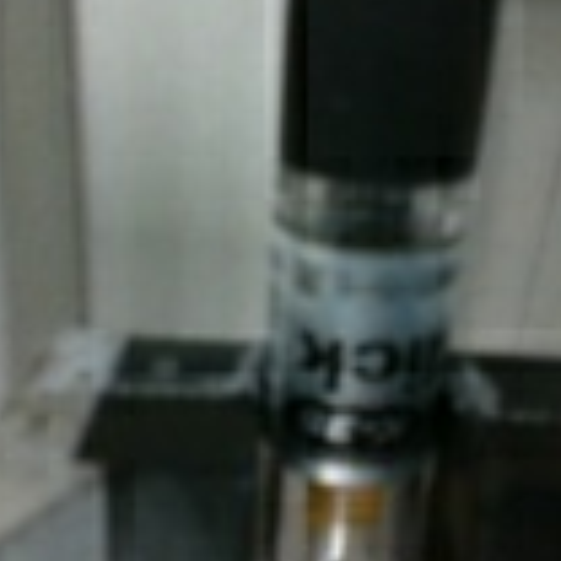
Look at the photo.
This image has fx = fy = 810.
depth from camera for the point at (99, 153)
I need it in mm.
89 mm.
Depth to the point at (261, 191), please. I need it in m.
0.088 m.
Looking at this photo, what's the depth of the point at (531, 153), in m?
0.083 m.
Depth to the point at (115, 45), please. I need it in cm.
8.4 cm.
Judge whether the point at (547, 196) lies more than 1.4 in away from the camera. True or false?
True.
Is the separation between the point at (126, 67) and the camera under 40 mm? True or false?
False.
